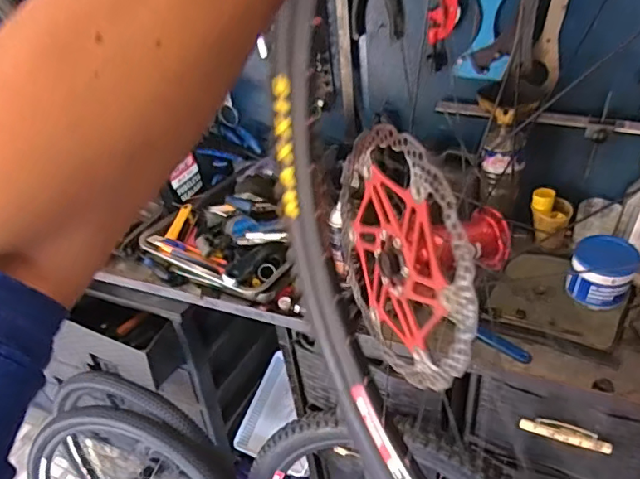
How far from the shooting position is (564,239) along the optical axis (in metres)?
1.036

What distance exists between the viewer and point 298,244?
718 millimetres

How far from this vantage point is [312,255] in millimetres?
707

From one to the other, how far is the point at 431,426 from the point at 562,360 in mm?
245

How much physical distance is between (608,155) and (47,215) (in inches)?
38.46

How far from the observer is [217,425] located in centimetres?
139.4

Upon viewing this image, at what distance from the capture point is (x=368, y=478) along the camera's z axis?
61.8 centimetres

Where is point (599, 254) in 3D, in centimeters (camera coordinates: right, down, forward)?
(48.9, 2.9, 90.9)

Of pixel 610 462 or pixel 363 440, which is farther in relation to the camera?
pixel 610 462

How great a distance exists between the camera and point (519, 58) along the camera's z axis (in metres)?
0.936

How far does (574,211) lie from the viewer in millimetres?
1026

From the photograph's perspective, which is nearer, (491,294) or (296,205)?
(296,205)

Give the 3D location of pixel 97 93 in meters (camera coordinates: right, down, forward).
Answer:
(-0.080, -0.051, 0.197)

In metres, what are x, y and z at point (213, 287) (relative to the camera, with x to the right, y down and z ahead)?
(-0.215, 0.103, 1.067)

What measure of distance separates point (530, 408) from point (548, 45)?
0.617 meters

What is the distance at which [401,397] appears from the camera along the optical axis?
0.933 m

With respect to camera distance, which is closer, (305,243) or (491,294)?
(305,243)

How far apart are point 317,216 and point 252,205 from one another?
351 millimetres

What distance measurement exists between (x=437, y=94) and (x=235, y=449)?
3.715 ft

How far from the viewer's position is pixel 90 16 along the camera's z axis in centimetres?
19.6

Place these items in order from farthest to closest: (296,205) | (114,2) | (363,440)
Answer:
(296,205), (363,440), (114,2)

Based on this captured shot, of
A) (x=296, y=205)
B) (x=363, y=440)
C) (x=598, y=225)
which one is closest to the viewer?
(x=363, y=440)

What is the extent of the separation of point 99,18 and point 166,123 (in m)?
0.041
